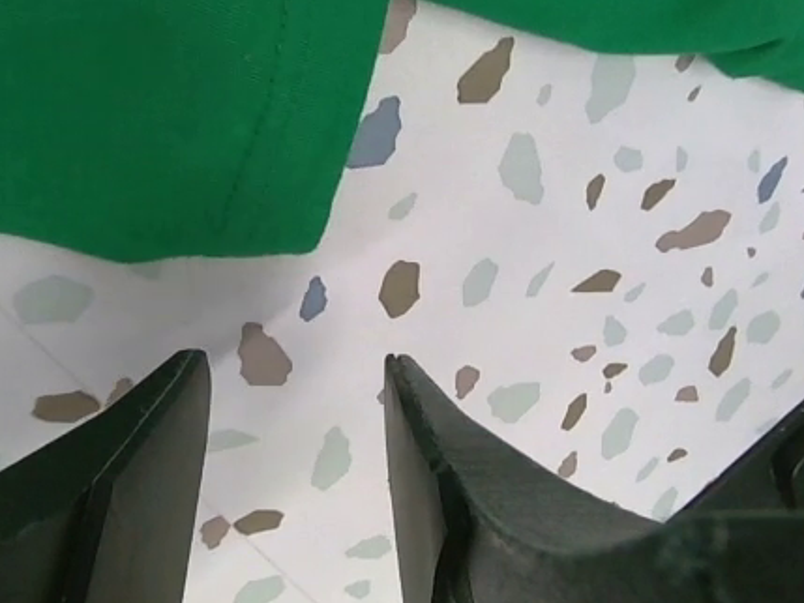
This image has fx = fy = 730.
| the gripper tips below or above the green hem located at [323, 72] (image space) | below |
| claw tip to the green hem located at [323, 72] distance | 2.3 inches |
